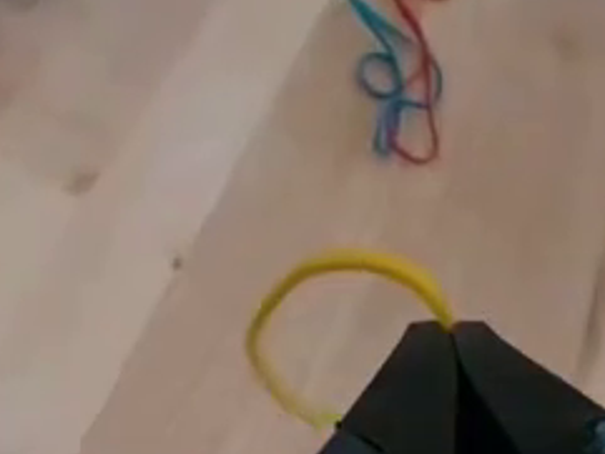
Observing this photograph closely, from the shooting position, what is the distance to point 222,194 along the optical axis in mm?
355

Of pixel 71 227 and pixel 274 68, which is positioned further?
pixel 274 68

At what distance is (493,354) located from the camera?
0.091m

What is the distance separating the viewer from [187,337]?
1.061 ft

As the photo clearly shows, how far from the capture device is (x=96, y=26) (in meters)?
0.368

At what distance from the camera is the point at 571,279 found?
15.75 inches

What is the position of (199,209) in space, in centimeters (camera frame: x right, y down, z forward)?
(-4.3, -0.7, 34.8)

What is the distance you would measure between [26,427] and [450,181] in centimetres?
22.1

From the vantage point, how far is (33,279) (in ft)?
1.030

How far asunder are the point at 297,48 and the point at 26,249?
0.535 ft

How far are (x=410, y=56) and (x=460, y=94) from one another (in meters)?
0.033

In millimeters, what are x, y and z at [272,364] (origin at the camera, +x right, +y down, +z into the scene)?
(-11, 56, 331)

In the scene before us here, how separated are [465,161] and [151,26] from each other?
16.5 centimetres

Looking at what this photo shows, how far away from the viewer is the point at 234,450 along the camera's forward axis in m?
0.312

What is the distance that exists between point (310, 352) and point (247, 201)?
0.071m

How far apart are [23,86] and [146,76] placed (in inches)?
2.03

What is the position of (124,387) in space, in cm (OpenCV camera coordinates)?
(-6.6, 6.0, 30.8)

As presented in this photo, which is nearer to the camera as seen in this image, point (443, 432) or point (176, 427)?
point (443, 432)

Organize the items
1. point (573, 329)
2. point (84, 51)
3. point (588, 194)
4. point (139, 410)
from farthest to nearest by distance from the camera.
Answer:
point (588, 194)
point (573, 329)
point (84, 51)
point (139, 410)

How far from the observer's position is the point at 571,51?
18.49 inches

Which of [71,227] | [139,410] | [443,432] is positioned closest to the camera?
[443,432]

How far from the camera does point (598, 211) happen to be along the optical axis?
42.5 cm

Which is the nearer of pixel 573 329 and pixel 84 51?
pixel 84 51
